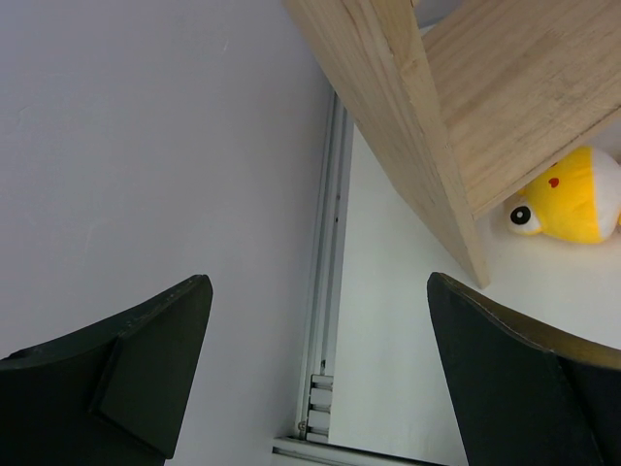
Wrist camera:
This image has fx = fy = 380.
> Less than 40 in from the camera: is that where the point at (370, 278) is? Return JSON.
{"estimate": true}
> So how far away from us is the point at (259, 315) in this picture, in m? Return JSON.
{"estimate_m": 0.530}
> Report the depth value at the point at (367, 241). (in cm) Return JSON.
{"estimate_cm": 58.7}
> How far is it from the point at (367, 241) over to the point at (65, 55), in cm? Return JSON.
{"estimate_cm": 42.9}
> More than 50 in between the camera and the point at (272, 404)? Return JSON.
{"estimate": false}
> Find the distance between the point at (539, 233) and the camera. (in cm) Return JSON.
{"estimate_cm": 47.6}
